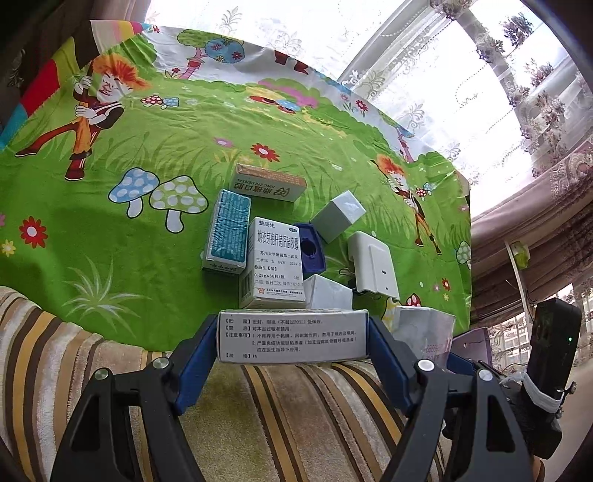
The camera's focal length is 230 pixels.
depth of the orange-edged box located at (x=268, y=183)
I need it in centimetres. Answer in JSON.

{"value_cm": 22.5}

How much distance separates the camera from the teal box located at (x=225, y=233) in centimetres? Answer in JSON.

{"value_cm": 17.2}

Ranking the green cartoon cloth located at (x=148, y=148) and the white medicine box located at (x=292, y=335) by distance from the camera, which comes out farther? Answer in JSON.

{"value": "green cartoon cloth"}

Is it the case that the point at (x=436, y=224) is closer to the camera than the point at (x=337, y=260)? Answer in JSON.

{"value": false}

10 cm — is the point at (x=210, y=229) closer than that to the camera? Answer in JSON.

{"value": false}

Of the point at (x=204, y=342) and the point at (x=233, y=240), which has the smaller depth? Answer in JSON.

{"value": "point at (x=204, y=342)"}

